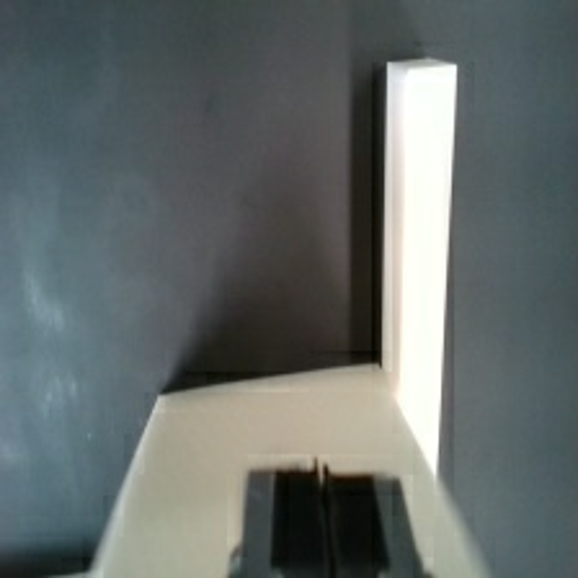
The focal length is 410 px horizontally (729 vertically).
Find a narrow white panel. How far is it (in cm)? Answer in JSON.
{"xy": [419, 233], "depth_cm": 18.0}
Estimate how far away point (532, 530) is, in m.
0.255
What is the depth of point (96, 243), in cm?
20.0
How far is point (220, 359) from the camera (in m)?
0.217
